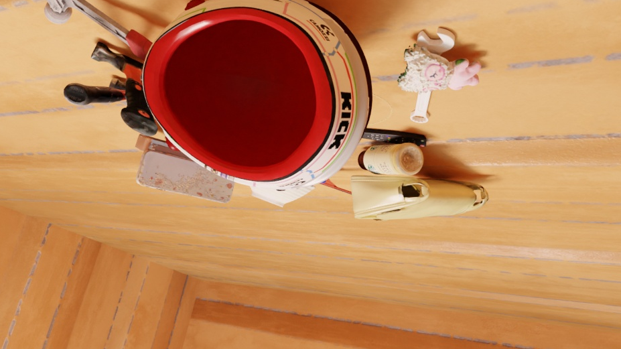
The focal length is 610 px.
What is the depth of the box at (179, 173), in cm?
132.7
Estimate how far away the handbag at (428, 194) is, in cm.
118.1
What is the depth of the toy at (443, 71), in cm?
81.5
